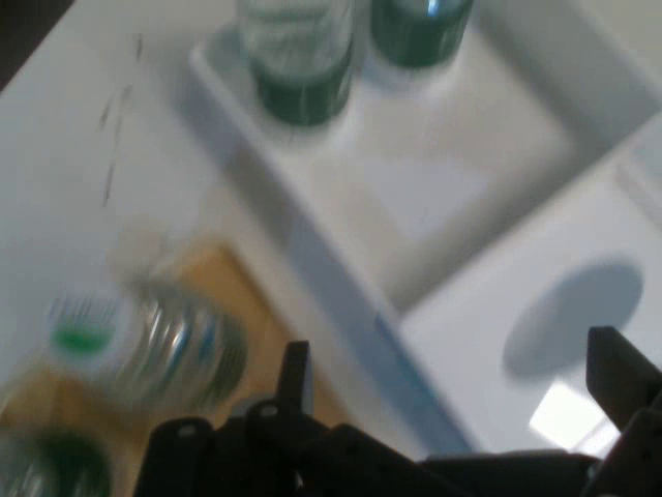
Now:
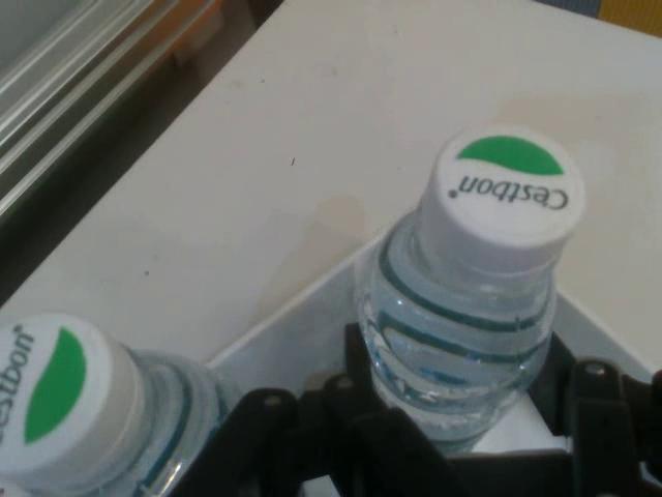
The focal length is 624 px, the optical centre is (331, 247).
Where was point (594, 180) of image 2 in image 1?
out of view
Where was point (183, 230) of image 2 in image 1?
out of view
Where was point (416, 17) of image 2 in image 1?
out of view
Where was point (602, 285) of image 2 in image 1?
out of view
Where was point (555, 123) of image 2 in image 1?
out of view
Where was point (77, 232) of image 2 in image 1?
out of view
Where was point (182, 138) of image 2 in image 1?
out of view
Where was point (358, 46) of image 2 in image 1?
out of view
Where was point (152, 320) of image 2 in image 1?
out of view
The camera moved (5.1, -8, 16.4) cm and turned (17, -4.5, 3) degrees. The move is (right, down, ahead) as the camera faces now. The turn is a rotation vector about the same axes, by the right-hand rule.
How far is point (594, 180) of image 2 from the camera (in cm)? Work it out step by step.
Same point in image 1: out of view, so can't triangulate
Depth ≈ 35.6 cm
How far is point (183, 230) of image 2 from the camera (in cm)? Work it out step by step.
Same point in image 1: out of view, so can't triangulate
Depth ≈ 37.0 cm
